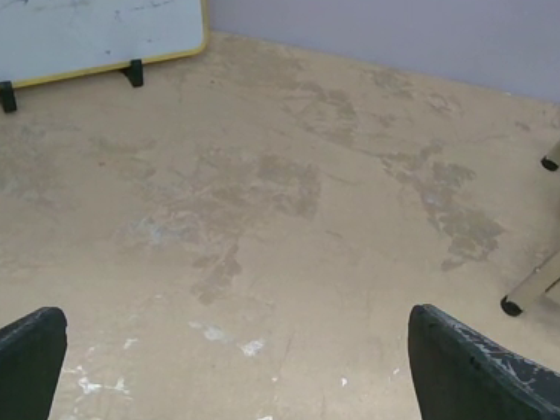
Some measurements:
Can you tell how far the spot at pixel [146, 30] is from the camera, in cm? 67
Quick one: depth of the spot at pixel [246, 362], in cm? 50
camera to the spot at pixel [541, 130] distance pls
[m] 0.83
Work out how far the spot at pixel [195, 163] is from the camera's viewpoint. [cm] 63
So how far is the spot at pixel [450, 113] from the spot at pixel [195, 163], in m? 0.37
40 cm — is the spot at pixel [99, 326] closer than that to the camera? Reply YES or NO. NO
